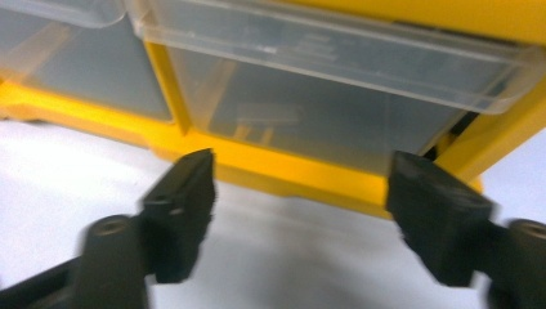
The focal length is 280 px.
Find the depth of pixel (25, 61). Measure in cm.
14.1 cm
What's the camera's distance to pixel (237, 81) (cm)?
11.0 cm
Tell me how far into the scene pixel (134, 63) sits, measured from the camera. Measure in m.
0.119 m
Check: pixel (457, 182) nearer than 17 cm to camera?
yes
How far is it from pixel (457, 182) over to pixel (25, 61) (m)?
0.196 m
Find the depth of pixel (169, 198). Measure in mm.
68 mm
